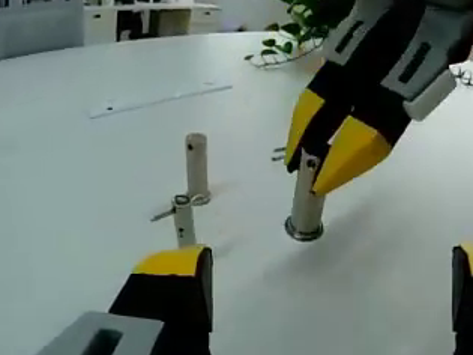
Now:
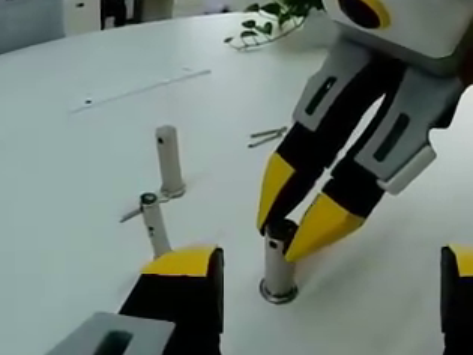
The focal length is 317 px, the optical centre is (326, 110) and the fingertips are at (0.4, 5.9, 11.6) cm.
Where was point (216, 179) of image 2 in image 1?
[242, 189]
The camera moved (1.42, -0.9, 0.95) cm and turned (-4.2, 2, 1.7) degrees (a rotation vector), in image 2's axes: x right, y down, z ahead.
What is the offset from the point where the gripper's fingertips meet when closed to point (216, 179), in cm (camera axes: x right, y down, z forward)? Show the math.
In image 1: (242, 189)
Lens distortion: too large to triangulate
Depth by eye ≈ 29.6 cm
Right of the camera ≈ -10.9 cm
Down from the camera ≈ 6.8 cm
From the fingertips = (right, down, depth) − fingertips = (-10.9, 6.8, 29.6) − (0.4, 5.9, 11.6) = (-11.3, 0.9, 18.0) cm
Would the fingertips close on that exact spot? no
